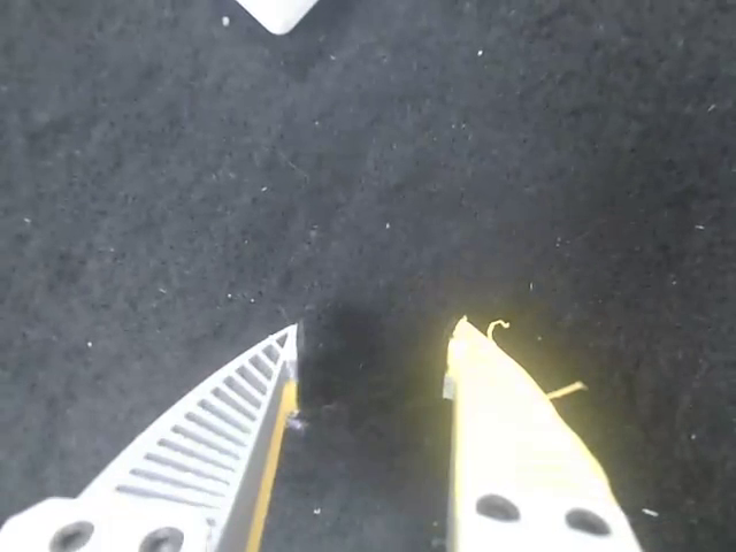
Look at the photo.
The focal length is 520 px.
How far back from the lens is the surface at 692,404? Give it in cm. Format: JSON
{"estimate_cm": 13.7}

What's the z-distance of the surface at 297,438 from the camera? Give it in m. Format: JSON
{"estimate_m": 0.135}

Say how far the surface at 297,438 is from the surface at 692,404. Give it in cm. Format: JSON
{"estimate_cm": 10.4}

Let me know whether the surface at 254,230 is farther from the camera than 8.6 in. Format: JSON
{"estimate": false}

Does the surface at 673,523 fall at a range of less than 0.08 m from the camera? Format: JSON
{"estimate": false}

